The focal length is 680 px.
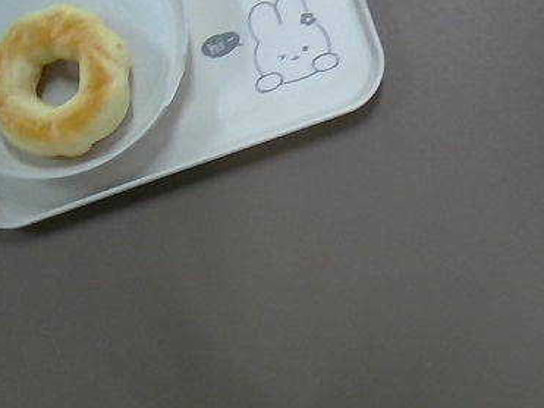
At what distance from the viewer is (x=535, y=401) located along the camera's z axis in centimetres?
41.3

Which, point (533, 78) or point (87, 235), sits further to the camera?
point (87, 235)

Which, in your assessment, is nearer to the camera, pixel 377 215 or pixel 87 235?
pixel 377 215

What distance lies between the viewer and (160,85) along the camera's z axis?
48.4 cm

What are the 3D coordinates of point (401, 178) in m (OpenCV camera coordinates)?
(0.086, -0.017, 0.451)

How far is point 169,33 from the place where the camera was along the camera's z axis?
488 mm

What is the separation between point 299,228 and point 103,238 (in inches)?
5.44

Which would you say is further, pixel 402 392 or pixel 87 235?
pixel 87 235

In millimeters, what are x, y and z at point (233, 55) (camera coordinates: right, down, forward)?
(-26, -103, 483)

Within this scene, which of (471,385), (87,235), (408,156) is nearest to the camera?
(471,385)

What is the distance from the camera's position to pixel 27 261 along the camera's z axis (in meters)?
0.490

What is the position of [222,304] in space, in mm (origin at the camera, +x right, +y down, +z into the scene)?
(-34, 68, 460)

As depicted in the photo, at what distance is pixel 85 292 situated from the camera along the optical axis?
0.479 meters

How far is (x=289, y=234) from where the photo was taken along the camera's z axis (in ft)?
1.505

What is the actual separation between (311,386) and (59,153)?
23.0 cm

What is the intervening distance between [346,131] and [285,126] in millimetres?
42

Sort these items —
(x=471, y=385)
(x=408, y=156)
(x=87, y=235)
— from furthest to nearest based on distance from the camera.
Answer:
(x=87, y=235) → (x=408, y=156) → (x=471, y=385)

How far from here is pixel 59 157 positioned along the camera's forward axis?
1.600 ft

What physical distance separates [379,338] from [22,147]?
0.271m

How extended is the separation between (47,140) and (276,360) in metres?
0.210

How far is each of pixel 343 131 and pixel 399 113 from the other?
0.129ft

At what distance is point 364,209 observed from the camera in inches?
17.80

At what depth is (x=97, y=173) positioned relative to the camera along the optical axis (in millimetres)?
486
